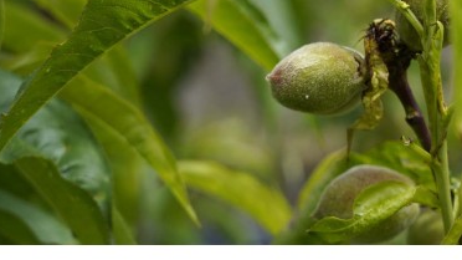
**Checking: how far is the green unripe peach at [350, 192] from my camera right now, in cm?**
44.1 cm

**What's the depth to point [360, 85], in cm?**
41.1 cm

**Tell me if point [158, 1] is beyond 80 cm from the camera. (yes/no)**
no

